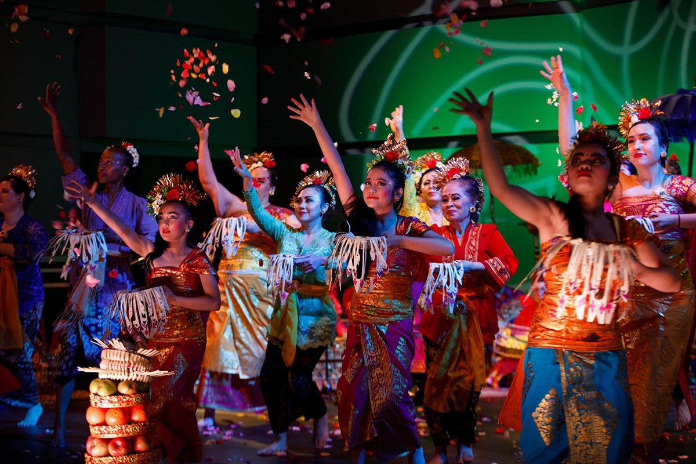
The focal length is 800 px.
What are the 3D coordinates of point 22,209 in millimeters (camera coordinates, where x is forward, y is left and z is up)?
(5430, 2196, 151)

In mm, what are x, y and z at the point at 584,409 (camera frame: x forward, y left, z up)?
(2785, -821, -616)

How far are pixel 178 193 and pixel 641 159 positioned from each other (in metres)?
2.44

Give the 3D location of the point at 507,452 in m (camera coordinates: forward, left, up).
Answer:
(4.50, -0.89, -1.24)

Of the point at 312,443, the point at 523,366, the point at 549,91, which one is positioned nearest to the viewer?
the point at 523,366

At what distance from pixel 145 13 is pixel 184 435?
15.1 feet

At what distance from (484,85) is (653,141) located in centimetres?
319

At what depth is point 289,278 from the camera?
14.7 feet

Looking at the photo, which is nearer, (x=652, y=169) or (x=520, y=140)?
(x=652, y=169)

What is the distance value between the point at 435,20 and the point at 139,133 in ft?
9.54

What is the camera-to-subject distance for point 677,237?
4.16m

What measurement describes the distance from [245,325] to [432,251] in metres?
2.17

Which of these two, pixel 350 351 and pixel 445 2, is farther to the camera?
pixel 445 2

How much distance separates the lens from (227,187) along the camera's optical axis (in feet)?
25.9

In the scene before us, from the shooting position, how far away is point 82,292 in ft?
15.9

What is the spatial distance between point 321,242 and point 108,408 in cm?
174

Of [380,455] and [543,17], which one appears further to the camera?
[543,17]

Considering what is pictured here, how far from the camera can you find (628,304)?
2.92 meters

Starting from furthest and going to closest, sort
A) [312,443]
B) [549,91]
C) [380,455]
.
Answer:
[549,91] → [312,443] → [380,455]

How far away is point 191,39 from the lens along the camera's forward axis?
7.65 m

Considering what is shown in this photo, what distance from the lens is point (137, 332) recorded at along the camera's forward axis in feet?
13.0

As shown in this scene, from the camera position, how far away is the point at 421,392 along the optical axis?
18.4 feet

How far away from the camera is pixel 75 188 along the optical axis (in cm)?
417
